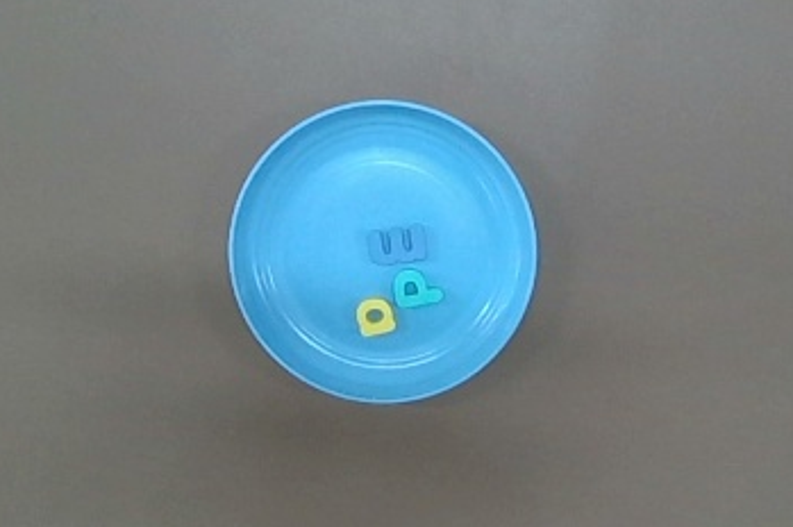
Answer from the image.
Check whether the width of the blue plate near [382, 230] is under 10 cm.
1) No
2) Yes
1)
